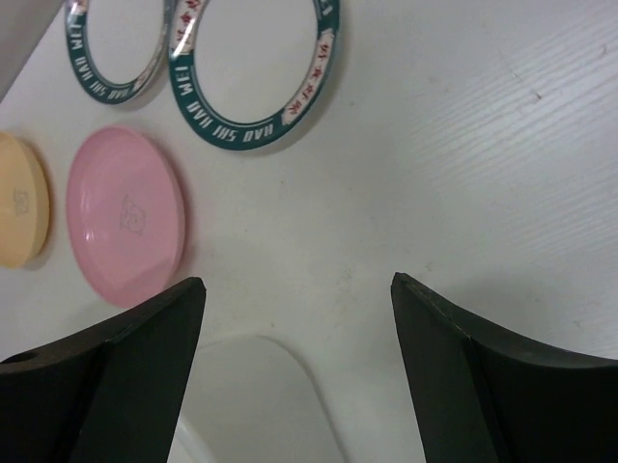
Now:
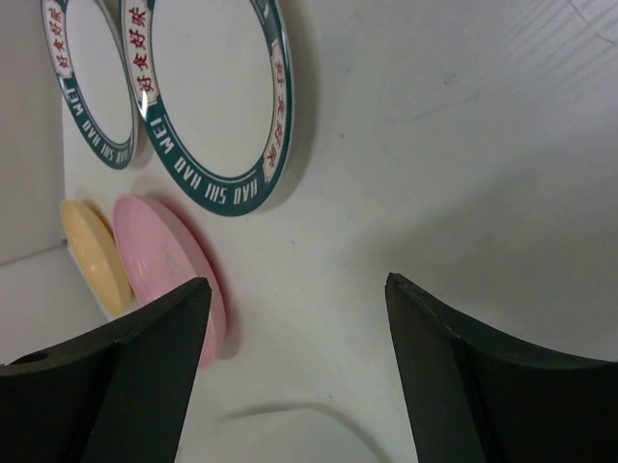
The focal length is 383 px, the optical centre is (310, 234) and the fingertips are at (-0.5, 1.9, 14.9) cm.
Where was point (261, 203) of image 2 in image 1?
[275, 139]
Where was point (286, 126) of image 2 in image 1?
[318, 87]
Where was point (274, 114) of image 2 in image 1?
[307, 78]
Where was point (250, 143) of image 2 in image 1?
[274, 97]
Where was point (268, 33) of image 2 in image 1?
[323, 24]
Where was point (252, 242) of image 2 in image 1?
[240, 182]
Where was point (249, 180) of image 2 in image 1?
[264, 125]
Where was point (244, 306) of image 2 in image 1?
[206, 245]
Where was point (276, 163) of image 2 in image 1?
[299, 112]
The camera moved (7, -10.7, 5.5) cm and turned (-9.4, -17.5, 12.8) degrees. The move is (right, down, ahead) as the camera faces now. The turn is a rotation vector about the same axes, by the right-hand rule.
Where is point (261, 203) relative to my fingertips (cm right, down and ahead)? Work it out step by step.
Same point in image 1: (275, 139)
Lens distortion: small
Corrected for the turn = (275, 139) rotated by (9.4, 17.5, -12.8) degrees = (365, 65)
Parallax in y = 65 - 203 = -138 px
Pixels from centre = 65 - 234 = -169 px
Depth = (focal length * move down - pixels from centre * move ahead) / parallax = (383 * (-10.7) - (-169) * 5.5) / (-138) = (-4098.1 - (-929.5)) / (-138) = -3168.6 / (-138) = 23.0 cm
Right of the camera = (x - centre x) * depth / focal length = (261 - 310) * 23.0 / 383 = -2.9 cm
Down from the camera = (y - centre y) * depth / focal length = (203 - 234) * 23.0 / 383 = -1.9 cm
From the fingertips = (right, down, depth) - fingertips = (-2.9, -1.9, 23.0) - (-0.5, 1.9, 14.9) = (-2.4, -3.8, 8.1) cm
Would the fingertips close on that exact spot? no
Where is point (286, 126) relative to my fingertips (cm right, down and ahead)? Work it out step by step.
Same point in image 1: (318, 87)
Lens distortion: small
Corrected for the turn = (318, 87) rotated by (9.4, 17.5, -12.8) degrees = (399, -11)
Parallax in y = -11 - 126 = -137 px
Pixels from centre = -11 - 234 = -245 px
Depth = (focal length * move down - pixels from centre * move ahead) / parallax = (383 * (-10.7) - (-245) * 5.5) / (-137) = (-4098.1 - (-1347.5)) / (-137) = -2750.6 / (-137) = 20.1 cm
Right of the camera = (x - centre x) * depth / focal length = (286 - 310) * 20.1 / 383 = -1.3 cm
Down from the camera = (y - centre y) * depth / focal length = (126 - 234) * 20.1 / 383 = -5.7 cm
From the fingertips = (right, down, depth) - fingertips = (-1.3, -5.7, 20.1) - (-0.5, 1.9, 14.9) = (-0.8, -7.6, 5.2) cm
Would the fingertips close on that exact spot? no
